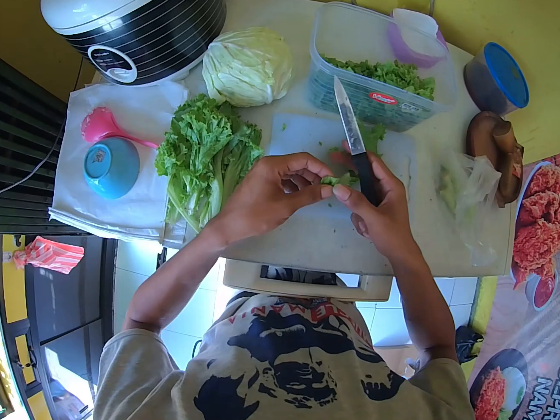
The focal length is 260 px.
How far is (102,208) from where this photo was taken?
1.170ft

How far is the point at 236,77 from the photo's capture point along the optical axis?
0.312 m

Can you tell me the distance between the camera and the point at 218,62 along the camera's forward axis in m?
0.307

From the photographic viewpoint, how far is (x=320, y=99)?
14.39 inches

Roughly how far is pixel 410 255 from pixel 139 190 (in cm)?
39.2

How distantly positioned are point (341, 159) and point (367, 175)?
48 mm

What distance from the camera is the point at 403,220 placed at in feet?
0.903

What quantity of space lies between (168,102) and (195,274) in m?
0.266

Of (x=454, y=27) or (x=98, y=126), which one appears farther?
(x=454, y=27)

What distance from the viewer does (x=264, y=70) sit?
30.8 cm

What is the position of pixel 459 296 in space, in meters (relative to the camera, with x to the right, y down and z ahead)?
(1.335, 0.656, 1.508)

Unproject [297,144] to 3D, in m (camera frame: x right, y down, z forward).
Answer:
(0.026, -0.096, 0.373)

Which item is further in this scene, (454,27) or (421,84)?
(454,27)

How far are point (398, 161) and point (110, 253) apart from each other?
4.678 ft

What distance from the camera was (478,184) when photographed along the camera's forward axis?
0.313m

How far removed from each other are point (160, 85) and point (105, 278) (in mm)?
1302

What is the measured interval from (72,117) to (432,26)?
722 millimetres

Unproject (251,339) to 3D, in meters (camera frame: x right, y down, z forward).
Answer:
(-0.030, 0.150, 0.273)

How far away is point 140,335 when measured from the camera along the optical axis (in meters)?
0.270

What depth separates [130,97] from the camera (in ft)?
1.183
